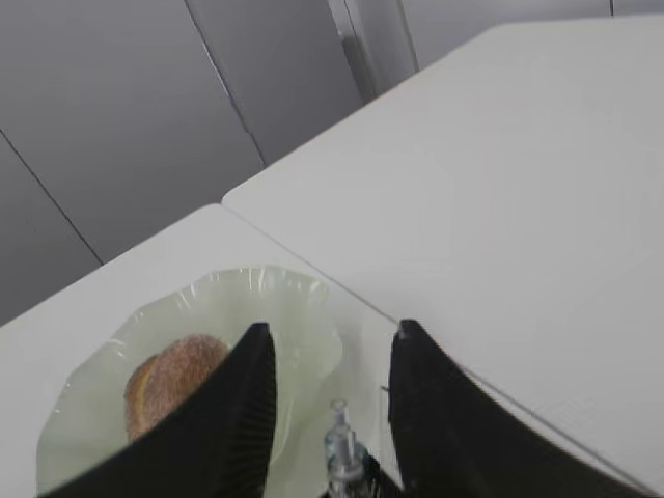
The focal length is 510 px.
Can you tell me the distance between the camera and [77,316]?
2.004 ft

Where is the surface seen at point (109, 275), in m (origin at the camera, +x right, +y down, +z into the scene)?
(-0.295, 0.061, 0.673)

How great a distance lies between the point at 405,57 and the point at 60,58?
0.750 meters

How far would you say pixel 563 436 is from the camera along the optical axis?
27.7 cm

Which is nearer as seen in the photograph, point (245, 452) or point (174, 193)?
point (245, 452)

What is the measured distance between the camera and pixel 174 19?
1.008 m

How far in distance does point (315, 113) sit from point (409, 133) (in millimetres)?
661

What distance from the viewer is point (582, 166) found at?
1.564 feet

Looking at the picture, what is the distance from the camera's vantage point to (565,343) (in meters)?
0.324

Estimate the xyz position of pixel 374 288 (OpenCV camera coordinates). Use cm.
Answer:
(3.5, 5.2, 44.1)

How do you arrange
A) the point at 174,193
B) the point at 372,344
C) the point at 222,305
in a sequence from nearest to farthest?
the point at 372,344, the point at 222,305, the point at 174,193

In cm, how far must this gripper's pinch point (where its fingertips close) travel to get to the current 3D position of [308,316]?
27.0

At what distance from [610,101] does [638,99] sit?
0.027 meters

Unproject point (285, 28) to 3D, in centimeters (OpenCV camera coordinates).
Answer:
(-11.3, -47.2, 120.5)

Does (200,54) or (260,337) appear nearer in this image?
(260,337)

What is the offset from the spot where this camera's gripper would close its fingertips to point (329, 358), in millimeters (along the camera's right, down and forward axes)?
(-2, 61, 219)

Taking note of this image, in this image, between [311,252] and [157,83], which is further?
[157,83]

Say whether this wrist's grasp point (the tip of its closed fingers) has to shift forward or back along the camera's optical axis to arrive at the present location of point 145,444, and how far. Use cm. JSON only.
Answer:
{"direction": "back", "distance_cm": 4.9}

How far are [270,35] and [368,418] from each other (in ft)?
3.367

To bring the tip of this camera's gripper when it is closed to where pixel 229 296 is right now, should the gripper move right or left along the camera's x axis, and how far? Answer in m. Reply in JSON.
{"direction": "left", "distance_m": 0.088}

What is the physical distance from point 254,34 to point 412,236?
827 mm

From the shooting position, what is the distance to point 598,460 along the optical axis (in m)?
0.261

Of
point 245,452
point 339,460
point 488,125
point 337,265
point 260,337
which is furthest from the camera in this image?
point 488,125

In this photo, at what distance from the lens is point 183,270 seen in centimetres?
60.7

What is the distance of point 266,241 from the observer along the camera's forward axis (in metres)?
0.586

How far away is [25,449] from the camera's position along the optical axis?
0.437 m

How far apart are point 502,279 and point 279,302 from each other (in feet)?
0.578
